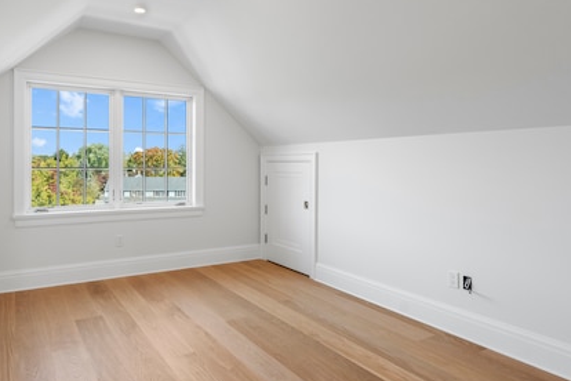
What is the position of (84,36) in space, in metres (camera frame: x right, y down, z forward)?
(-1.99, -1.52, 3.55)

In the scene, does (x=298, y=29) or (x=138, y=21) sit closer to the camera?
(x=298, y=29)

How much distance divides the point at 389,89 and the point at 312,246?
189cm

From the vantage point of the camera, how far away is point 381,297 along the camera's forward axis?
3.54 metres

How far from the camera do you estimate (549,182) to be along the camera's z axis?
8.58 feet

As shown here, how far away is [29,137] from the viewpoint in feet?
11.1

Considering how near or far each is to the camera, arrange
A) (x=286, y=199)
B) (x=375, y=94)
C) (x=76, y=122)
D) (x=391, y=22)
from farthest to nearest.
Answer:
(x=286, y=199) > (x=76, y=122) > (x=375, y=94) > (x=391, y=22)

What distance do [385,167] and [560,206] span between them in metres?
1.22

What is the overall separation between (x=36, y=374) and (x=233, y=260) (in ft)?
8.89

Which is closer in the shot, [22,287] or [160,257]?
[22,287]

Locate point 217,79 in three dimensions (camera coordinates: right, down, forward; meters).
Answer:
(-0.73, -1.17, 4.02)

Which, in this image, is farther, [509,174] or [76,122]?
[76,122]

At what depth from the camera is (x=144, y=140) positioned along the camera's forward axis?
4101 millimetres

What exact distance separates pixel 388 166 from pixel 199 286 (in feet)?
6.67

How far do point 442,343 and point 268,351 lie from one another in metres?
1.18

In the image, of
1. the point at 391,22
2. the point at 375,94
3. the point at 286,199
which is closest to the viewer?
the point at 391,22

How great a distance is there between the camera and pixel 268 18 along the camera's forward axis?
2.85 meters

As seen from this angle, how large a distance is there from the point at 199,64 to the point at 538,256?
321 centimetres

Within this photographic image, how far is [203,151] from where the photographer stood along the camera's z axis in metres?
4.39

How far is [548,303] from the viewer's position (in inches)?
104

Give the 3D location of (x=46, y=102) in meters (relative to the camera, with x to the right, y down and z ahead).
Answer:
(-2.35, -0.86, 3.50)

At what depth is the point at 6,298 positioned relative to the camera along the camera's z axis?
10.2 ft

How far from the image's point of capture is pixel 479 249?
9.65ft
